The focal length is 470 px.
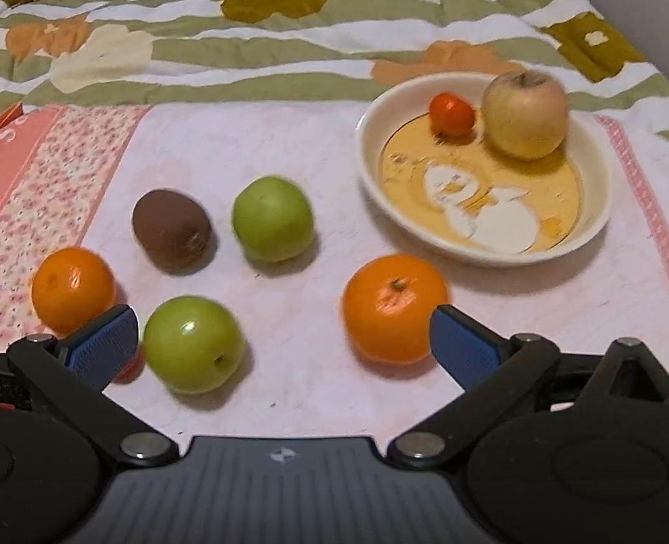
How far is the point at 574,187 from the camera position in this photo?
1.065 ft

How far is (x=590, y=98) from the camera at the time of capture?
664mm

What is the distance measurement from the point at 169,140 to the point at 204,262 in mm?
143

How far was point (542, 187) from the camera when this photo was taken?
0.33 m

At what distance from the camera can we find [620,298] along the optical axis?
27.7 centimetres

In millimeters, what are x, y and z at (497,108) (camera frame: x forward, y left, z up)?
(312, -122, 115)

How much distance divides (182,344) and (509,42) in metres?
0.78

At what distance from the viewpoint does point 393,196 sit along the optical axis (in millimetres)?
329

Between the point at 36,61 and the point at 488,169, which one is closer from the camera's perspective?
the point at 488,169

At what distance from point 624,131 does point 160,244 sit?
16.15 inches

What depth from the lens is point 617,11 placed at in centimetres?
100.6

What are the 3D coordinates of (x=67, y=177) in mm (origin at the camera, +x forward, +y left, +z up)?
(362, 238, 79)

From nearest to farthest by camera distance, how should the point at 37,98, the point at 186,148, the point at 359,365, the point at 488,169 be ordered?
1. the point at 359,365
2. the point at 488,169
3. the point at 186,148
4. the point at 37,98

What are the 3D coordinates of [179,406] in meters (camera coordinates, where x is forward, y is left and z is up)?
(0.250, 0.086, -0.079)

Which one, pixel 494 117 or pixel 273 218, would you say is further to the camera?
pixel 494 117

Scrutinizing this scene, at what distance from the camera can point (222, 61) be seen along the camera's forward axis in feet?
2.52

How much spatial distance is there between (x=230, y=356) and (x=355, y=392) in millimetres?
72

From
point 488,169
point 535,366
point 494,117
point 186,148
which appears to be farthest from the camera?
point 186,148

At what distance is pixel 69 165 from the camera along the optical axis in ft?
1.22

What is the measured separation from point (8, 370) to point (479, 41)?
87.3 cm

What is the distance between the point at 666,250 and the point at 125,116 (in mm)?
499

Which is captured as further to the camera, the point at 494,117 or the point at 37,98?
the point at 37,98

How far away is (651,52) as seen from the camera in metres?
0.91
